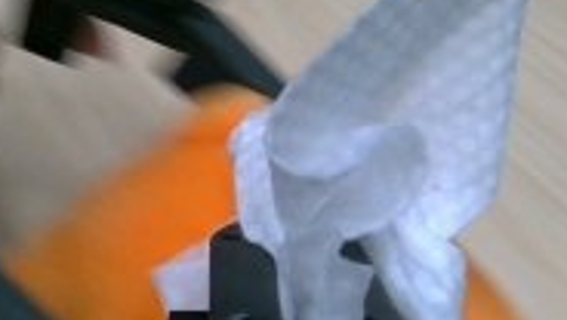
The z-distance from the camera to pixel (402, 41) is 10.0 centimetres.
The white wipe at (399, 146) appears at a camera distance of 9.9 centimetres.
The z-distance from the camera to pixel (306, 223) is 9.4 centimetres.
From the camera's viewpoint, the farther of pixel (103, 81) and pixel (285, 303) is pixel (103, 81).
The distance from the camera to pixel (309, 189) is 9.4 centimetres.
